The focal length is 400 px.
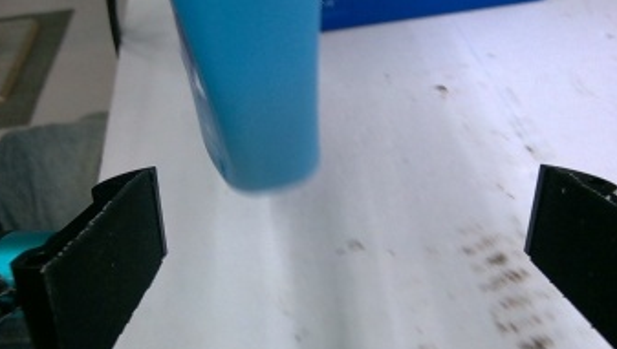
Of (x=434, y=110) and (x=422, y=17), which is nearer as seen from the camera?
(x=434, y=110)

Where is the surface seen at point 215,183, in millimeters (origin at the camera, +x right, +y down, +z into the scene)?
(-63, 6, 265)

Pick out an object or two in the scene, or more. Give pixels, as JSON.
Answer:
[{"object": "bottle", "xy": [249, 55]}]

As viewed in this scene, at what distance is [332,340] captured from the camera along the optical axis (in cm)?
20.9

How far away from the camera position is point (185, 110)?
0.997 ft

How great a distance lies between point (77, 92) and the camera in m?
1.235

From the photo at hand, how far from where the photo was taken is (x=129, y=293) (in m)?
0.084

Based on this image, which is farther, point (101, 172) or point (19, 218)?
point (19, 218)

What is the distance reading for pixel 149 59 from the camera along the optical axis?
340 mm

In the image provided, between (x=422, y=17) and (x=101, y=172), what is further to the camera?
(x=422, y=17)

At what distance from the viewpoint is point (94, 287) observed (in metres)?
0.072

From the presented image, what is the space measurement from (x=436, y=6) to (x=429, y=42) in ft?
0.122

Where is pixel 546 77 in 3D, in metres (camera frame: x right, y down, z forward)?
(0.179, -0.073, 0.299)

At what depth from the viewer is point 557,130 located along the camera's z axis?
271 mm

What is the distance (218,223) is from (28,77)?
1407mm

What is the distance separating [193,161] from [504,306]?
0.210m

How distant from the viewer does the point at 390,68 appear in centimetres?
31.3
